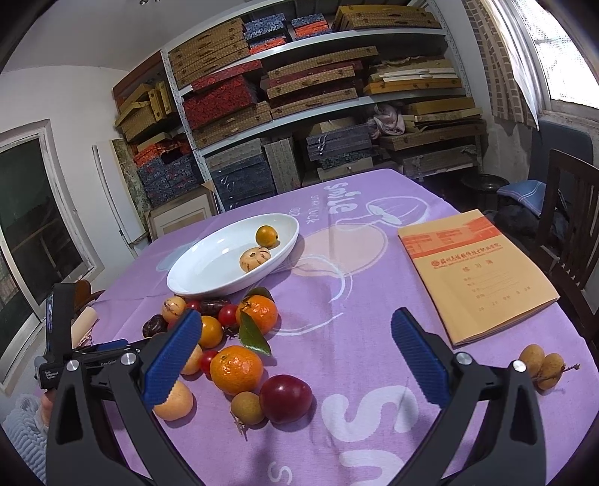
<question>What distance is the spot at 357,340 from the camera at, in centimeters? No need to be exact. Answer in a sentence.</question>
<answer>Relative to the camera, the spot at 357,340 sits at a depth of 20cm.</answer>
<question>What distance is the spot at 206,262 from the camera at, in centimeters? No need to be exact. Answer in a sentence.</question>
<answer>Relative to the camera, the spot at 206,262 sits at a depth of 45cm.</answer>
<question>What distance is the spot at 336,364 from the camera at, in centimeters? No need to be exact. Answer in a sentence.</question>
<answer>Relative to the camera, the spot at 336,364 sits at a depth of 18cm.</answer>
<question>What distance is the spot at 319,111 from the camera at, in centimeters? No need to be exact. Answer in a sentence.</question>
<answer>Relative to the camera, the spot at 319,111 sits at a depth of 119cm.</answer>
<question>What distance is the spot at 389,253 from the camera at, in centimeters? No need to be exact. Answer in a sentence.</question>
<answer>Relative to the camera, the spot at 389,253 sits at a depth of 30cm.</answer>
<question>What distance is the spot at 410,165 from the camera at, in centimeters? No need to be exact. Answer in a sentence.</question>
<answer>Relative to the camera, the spot at 410,165 sits at a depth of 119cm.</answer>
